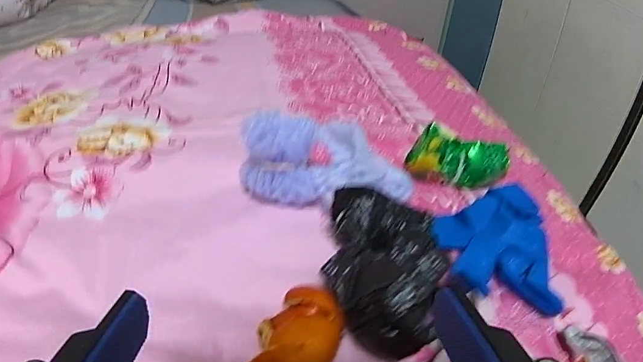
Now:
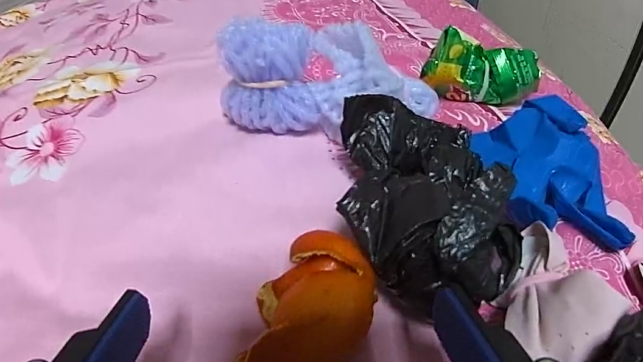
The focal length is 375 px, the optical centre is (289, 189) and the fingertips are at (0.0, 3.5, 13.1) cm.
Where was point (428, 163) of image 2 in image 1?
[394, 240]
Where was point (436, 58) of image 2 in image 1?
[418, 148]
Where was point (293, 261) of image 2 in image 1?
[286, 305]
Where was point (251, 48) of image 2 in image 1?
[268, 139]
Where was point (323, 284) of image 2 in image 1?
[305, 322]
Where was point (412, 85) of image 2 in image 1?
[393, 174]
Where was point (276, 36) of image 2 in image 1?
[288, 130]
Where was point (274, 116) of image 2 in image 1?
[281, 192]
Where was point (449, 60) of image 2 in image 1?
[428, 151]
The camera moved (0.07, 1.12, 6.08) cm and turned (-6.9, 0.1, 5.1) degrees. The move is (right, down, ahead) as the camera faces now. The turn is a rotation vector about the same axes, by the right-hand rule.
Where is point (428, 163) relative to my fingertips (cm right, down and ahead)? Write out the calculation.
In image 1: (394, 240)
Lens distortion: too large to triangulate
Estimated depth ≈ 16.4 cm
Right of the camera ≈ 6.4 cm
Down from the camera ≈ -1.2 cm
Offset = (right, down, depth) - fingertips = (6.4, -1.2, 16.4) - (0.0, 3.5, 13.1) = (6.4, -4.7, 3.3) cm
Between the fingers? no
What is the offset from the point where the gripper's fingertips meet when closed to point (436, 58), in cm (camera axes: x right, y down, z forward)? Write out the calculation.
In image 1: (418, 148)
Lens distortion: too large to triangulate
Estimated depth ≈ 23.8 cm
Right of the camera ≈ 10.3 cm
Down from the camera ≈ -9.2 cm
Offset = (right, down, depth) - fingertips = (10.3, -9.2, 23.8) - (0.0, 3.5, 13.1) = (10.3, -12.7, 10.7) cm
Between the fingers? no
